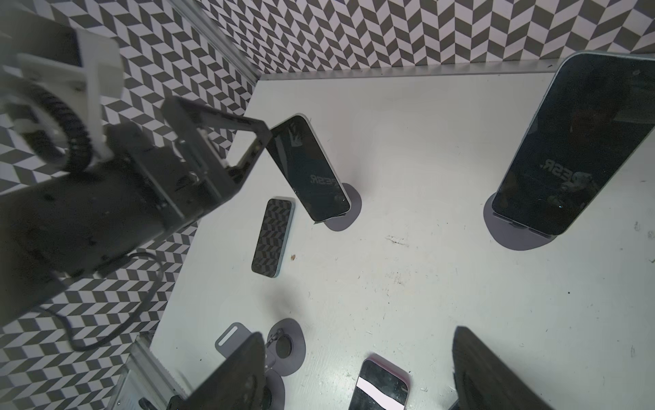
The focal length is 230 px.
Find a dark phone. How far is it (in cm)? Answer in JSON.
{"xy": [294, 148], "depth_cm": 30.3}
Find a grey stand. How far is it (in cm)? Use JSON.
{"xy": [517, 238], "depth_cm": 29.9}
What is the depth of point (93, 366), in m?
0.527
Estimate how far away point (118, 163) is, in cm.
15.1
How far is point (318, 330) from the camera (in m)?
0.380
